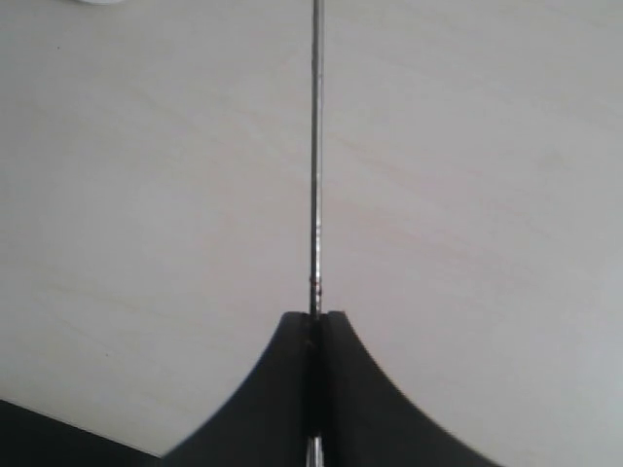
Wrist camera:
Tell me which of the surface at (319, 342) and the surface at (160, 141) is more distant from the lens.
The surface at (160, 141).
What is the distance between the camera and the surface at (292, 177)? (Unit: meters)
0.272m.
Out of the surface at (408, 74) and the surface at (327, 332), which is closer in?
The surface at (327, 332).
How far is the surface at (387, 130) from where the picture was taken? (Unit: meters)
0.271m.
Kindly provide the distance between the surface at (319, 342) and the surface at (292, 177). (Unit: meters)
0.178m.
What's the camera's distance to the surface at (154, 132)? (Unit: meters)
0.273m.
